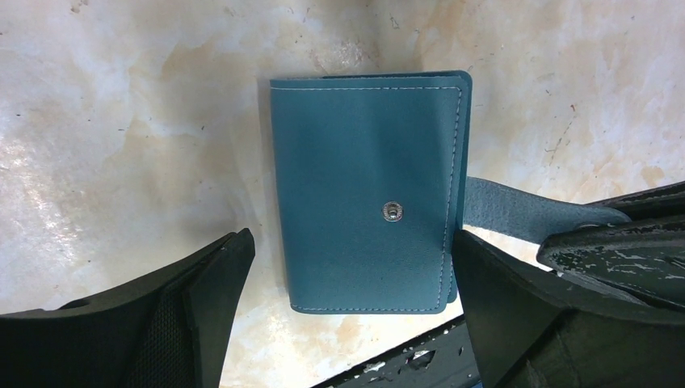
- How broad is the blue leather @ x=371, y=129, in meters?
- 0.074 m
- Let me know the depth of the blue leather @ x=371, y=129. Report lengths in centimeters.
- 12.9 cm
